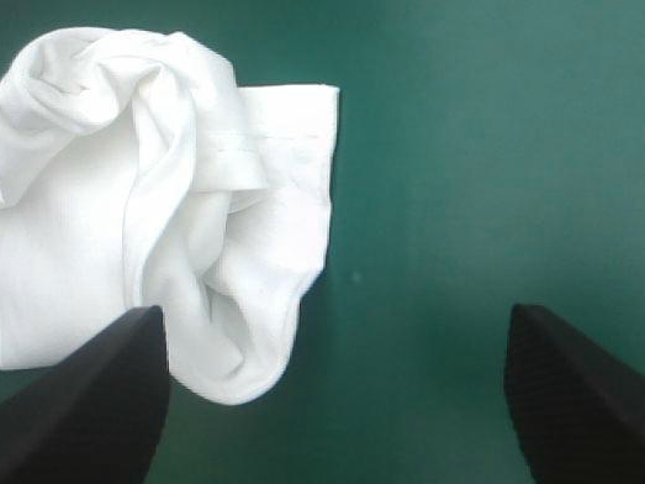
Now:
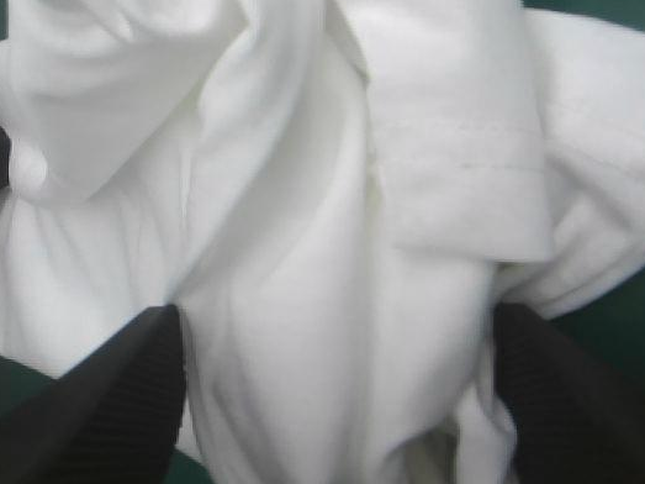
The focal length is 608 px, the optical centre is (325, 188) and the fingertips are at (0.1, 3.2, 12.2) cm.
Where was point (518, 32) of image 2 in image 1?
[236, 97]
